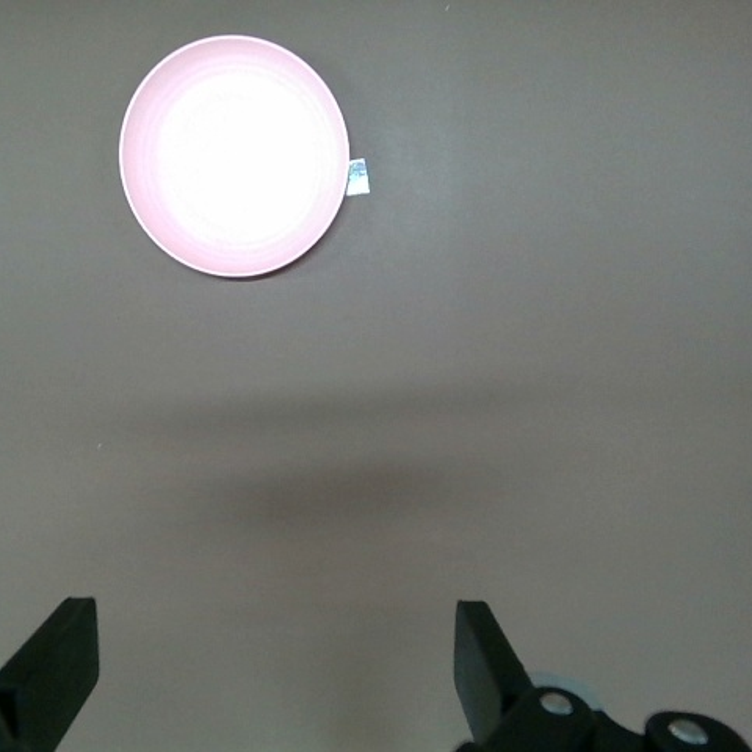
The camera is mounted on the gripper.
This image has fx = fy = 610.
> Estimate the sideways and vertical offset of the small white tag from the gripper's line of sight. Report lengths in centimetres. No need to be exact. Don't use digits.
right five centimetres, then up twenty-one centimetres
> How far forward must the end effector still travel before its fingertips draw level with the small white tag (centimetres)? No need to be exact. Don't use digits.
thirty-nine centimetres
